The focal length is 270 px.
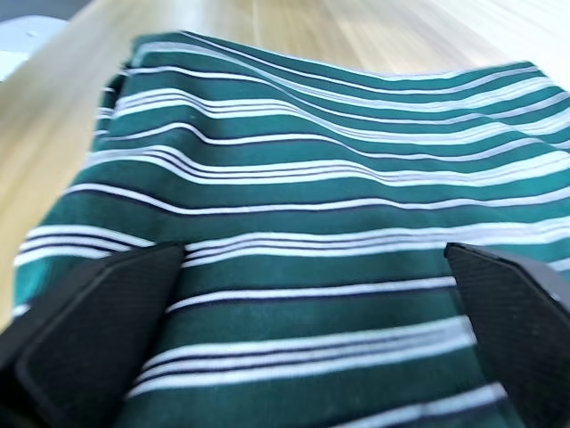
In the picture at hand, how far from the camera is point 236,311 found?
7.4 centimetres

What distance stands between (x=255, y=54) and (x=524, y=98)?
0.694ft

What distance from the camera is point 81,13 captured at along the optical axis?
0.243 m

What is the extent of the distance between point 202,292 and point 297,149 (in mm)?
87

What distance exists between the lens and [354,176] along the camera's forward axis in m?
0.129

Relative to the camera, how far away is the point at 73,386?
50 millimetres

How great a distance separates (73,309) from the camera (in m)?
0.050

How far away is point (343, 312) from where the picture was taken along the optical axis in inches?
3.09

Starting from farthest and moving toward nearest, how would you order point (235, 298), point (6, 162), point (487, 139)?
point (487, 139)
point (6, 162)
point (235, 298)

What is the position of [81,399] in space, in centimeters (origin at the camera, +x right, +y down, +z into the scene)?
(-4.0, 3.2, 5.1)

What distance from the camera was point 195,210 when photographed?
0.099 m

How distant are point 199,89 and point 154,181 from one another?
7.4 cm

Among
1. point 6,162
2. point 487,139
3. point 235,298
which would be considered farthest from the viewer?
point 487,139

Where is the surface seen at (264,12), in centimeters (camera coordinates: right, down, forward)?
(-2.8, -23.4, 29.3)

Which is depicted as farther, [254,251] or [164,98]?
[164,98]

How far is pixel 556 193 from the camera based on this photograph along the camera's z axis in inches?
5.40

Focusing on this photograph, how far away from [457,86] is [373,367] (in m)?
0.243

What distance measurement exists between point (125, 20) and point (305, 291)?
299 mm

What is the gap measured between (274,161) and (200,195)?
43 millimetres

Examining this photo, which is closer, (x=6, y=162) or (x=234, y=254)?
(x=234, y=254)

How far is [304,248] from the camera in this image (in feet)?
0.340

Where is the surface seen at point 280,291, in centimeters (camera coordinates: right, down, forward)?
(-0.3, 1.8, 8.0)
